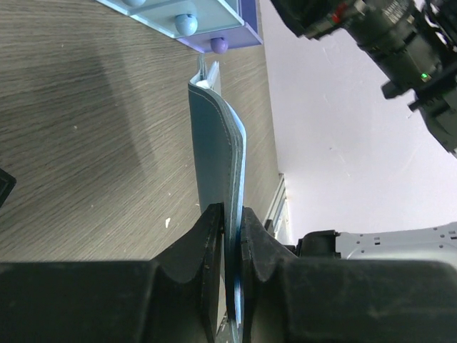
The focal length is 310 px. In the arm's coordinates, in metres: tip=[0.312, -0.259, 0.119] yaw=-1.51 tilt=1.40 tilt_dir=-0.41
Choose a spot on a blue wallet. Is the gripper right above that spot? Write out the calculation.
Blue wallet: pixel (220, 157)
Where the gripper would land: (63, 215)
Offset right in the picture ≈ -0.016 m (measured in the arm's xy plane; from this camera angle, the point appears right of the landing spot)
Offset up in the picture ≈ 0.022 m
Picture right, in the arm's axes = (cos(yaw), sin(yaw)) = (cos(-1.51), sin(-1.51)) = (0.061, -0.998)
Picture up, in the arm's axes = (-sin(yaw), cos(yaw)) = (0.998, 0.061)
Move = offset right × picture right + offset up × picture up = -0.016 × (0.061, -0.998) + 0.022 × (0.998, 0.061) = (0.021, 0.017) m
Goal = tip + move = (0.312, -0.259) + (0.021, 0.017) = (0.333, -0.242) m
Length of the move = √(0.021² + 0.017²) = 0.027 m
Lined up (within 0.02 m)? 0.027 ≥ 0.02, so no
